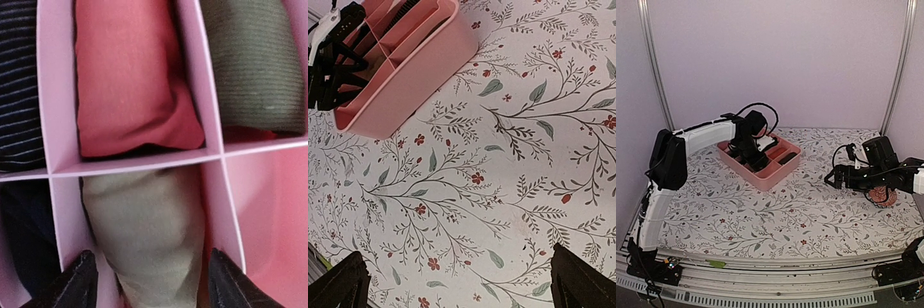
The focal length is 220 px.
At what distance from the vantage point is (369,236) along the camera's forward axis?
1.021ft

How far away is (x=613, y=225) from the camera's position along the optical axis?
171 mm

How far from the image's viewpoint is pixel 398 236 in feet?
0.935

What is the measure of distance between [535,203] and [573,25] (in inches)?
9.15

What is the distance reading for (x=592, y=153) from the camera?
197 millimetres

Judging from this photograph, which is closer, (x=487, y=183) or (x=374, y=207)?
(x=487, y=183)

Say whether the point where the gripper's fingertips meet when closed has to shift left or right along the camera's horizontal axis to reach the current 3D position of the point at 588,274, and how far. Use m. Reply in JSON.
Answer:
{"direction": "right", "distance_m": 0.049}

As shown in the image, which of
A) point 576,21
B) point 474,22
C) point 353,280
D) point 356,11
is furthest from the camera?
point 474,22

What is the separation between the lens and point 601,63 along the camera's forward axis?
0.206 meters

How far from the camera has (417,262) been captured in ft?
0.861

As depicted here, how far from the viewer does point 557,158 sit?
0.213 m

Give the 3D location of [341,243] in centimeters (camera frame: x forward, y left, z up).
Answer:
(34.4, 22.6, -16.9)

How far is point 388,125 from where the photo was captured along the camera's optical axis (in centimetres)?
30.2

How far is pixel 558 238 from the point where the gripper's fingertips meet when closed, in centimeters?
14.5

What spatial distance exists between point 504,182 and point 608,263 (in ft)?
0.472

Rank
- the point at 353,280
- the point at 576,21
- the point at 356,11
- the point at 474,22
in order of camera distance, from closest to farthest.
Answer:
the point at 353,280
the point at 356,11
the point at 576,21
the point at 474,22

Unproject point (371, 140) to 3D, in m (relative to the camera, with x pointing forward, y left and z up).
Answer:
(0.355, 0.155, 0.024)

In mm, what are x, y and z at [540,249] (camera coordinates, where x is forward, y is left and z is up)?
(201, -80, -98)

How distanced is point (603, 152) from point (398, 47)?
0.282 meters

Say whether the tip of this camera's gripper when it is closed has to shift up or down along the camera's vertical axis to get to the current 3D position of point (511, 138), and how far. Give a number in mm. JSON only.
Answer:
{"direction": "up", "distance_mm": 69}

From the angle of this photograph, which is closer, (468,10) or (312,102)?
(312,102)

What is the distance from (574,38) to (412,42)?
0.216 meters

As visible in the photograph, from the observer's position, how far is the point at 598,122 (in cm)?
19.9

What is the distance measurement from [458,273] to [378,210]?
0.518ft

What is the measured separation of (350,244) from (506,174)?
0.978ft

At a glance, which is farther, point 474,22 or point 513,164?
point 474,22

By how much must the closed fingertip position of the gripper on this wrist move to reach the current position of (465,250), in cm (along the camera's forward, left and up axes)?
(14.4, -0.6, -6.0)
